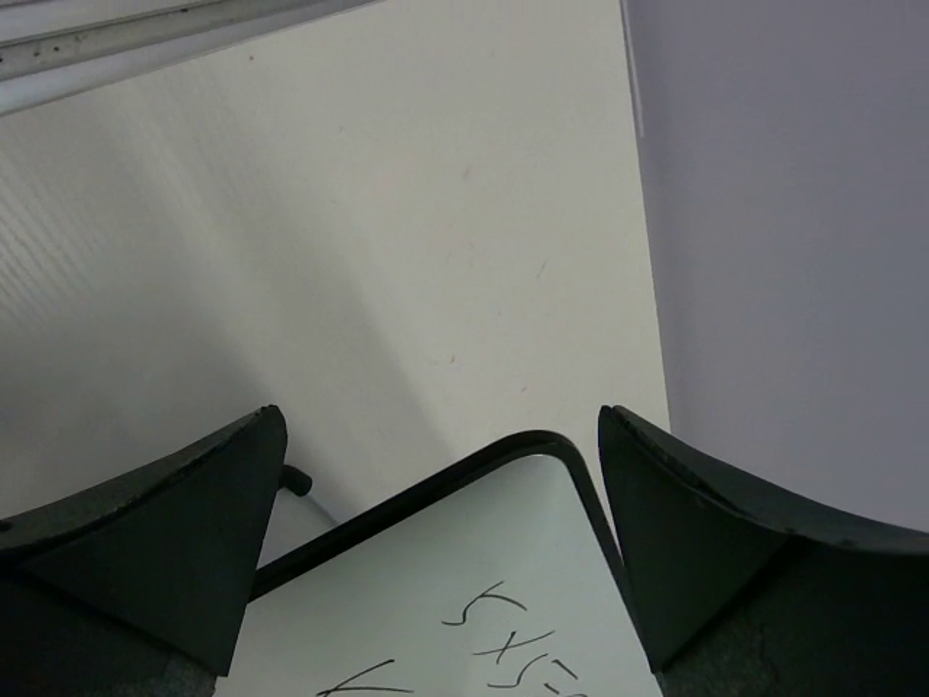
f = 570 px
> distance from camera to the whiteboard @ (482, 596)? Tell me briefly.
7.7 inches or so.
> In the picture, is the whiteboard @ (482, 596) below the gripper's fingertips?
Yes.
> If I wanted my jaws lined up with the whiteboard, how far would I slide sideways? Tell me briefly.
Close to 0.5 inches right.
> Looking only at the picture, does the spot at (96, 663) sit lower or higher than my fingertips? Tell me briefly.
The spot at (96, 663) is lower in the picture.
